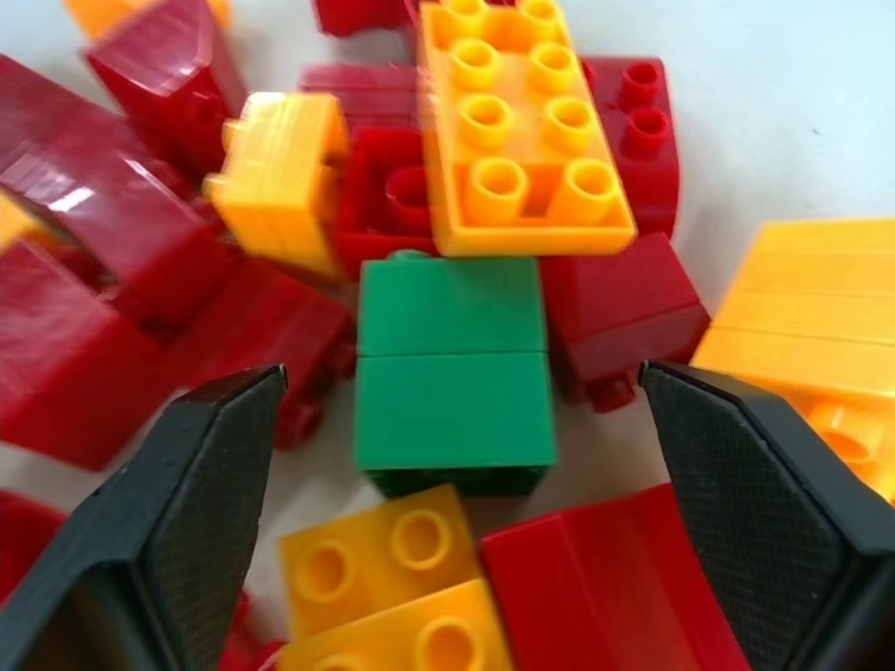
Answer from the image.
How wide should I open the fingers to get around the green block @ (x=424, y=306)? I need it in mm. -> Roughly 18 mm
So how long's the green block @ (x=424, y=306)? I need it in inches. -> Roughly 1.3 in
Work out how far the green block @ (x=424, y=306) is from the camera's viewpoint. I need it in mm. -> Roughly 99 mm
